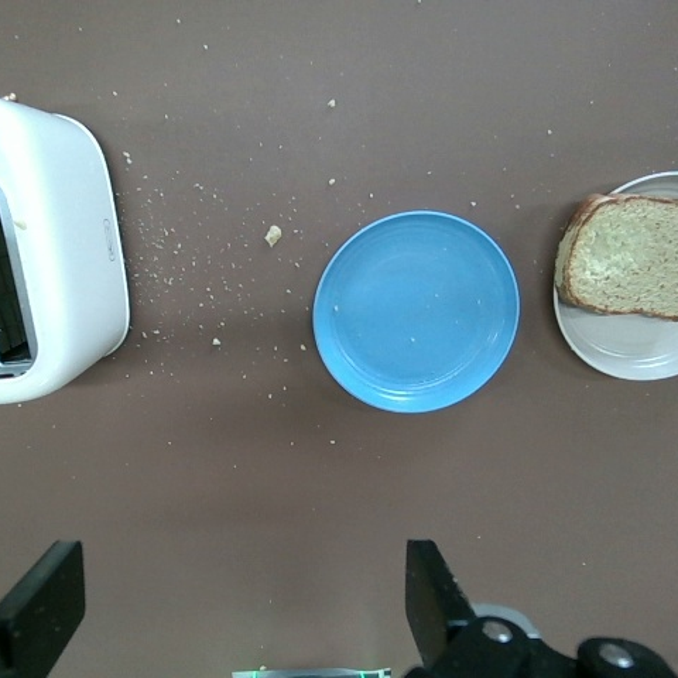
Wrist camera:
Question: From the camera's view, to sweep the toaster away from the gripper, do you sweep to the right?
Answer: no

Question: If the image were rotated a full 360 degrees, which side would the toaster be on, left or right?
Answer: left

